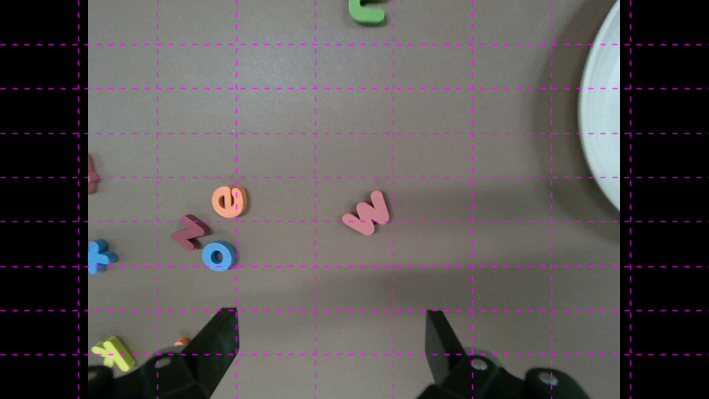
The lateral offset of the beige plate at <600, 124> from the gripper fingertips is 6.7 inches right.
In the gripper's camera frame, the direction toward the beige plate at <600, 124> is up.
